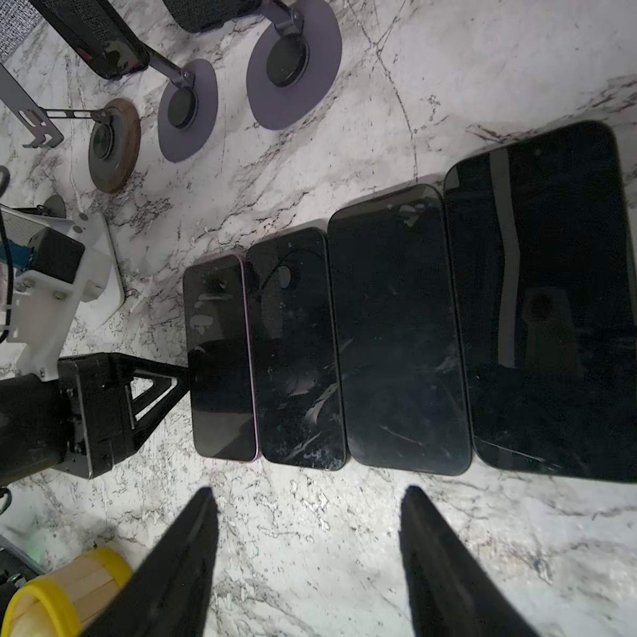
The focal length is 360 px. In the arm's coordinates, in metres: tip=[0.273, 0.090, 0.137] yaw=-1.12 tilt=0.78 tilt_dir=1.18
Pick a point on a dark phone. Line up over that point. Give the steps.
Dark phone: at (562, 403)
Going straight down, the gripper lands at: (420, 422)
Offset right in the image ≈ 0.064 m
Offset up in the image ≈ 0.016 m
Image right, in the arm's axes = (cos(yaw), sin(yaw)) = (cos(-1.12), sin(-1.12)) = (0.436, -0.900)
Image up, in the arm's axes = (-sin(yaw), cos(yaw)) = (0.900, 0.436)
Move = offset right * image right + offset up * image up = 0.064 * (0.436, -0.900) + 0.016 * (0.900, 0.436) = (0.042, -0.051) m
New position = tip + move = (0.273, 0.090) + (0.042, -0.051) = (0.315, 0.039) m
Distance to move = sqrt(0.042^2 + (-0.051)^2) = 0.066 m
Lined up already (within 0.02 m)? 0.066 >= 0.02, so no
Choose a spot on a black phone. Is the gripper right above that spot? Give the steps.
Black phone: at (219, 352)
Going straight down, the gripper lands at: (420, 422)
Offset right in the image ≈ -0.153 m
Offset up in the image ≈ 0.033 m
Image right, in the arm's axes = (cos(yaw), sin(yaw)) = (cos(-1.12), sin(-1.12)) = (0.436, -0.900)
Image up, in the arm's axes = (-sin(yaw), cos(yaw)) = (0.900, 0.436)
Move = offset right * image right + offset up * image up = -0.153 * (0.436, -0.900) + 0.033 * (0.900, 0.436) = (-0.037, 0.152) m
New position = tip + move = (0.273, 0.090) + (-0.037, 0.152) = (0.236, 0.242) m
Distance to move = sqrt((-0.037)^2 + 0.152^2) = 0.156 m
Lined up (within 0.02 m)? 0.156 >= 0.02, so no
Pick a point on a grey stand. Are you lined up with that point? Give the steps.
Grey stand: at (307, 20)
Going straight down, the gripper lands at: (420, 422)
Offset right in the image ≈ -0.071 m
Offset up in the image ≈ 0.253 m
Image right, in the arm's axes = (cos(yaw), sin(yaw)) = (cos(-1.12), sin(-1.12)) = (0.436, -0.900)
Image up, in the arm's axes = (-sin(yaw), cos(yaw)) = (0.900, 0.436)
Move = offset right * image right + offset up * image up = -0.071 * (0.436, -0.900) + 0.253 * (0.900, 0.436) = (0.197, 0.174) m
New position = tip + move = (0.273, 0.090) + (0.197, 0.174) = (0.470, 0.264) m
Distance to move = sqrt(0.197^2 + 0.174^2) = 0.263 m
Lined up (within 0.02 m)? 0.263 >= 0.02, so no
